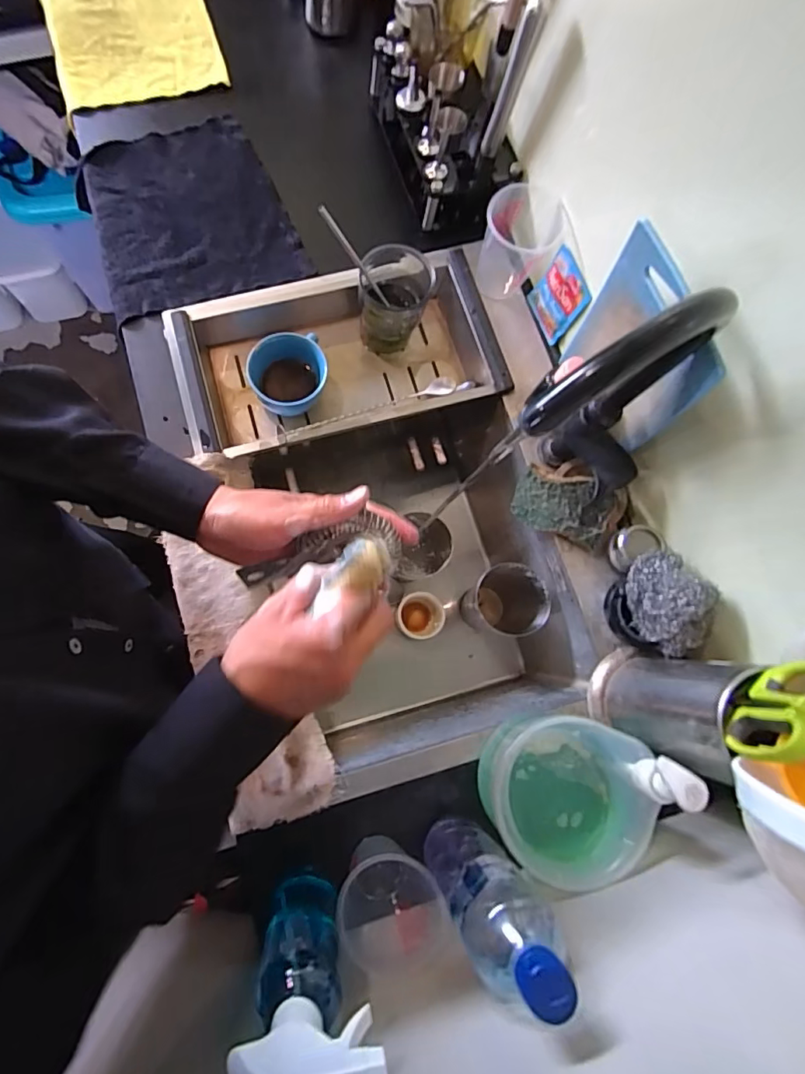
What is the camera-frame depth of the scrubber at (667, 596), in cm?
48.9
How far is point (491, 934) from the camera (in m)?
0.37
